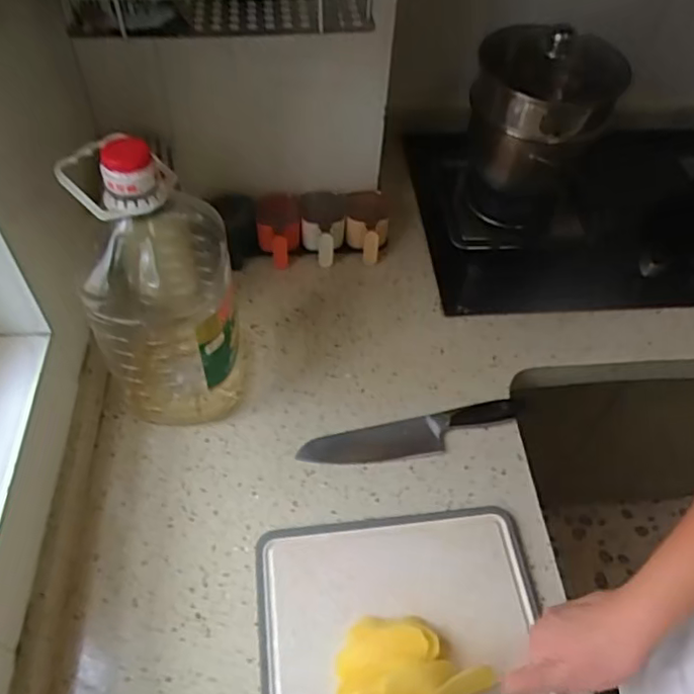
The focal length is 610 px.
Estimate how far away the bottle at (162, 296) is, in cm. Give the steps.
Endpoints: (125, 133), (186, 424)
Physical size ≈ 32.1 cm
Size in pixels = √((186 - 125)² + (424 - 133)²) = 297 px
Distance from the camera = focal length × physical size / size in pixels = 610 × 32.1 / 297 = 65.9 cm
